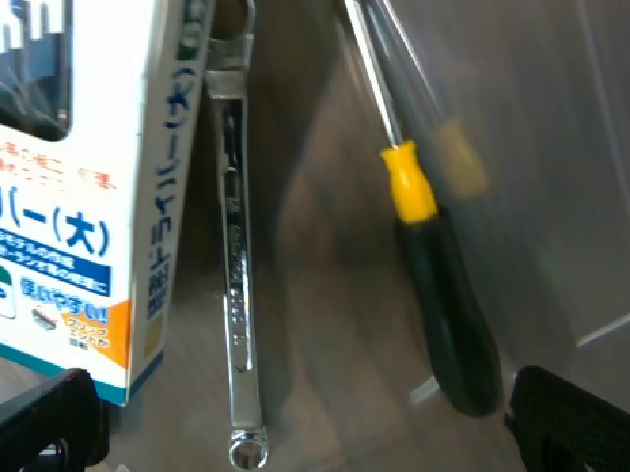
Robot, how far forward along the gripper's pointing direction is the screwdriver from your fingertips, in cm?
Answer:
5.2
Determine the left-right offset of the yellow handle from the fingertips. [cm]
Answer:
3.5 to the right
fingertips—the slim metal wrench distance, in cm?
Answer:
10.0
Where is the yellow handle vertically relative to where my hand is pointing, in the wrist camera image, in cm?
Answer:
3.0 up
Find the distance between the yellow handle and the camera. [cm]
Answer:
13.7
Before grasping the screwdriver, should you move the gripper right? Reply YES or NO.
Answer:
YES
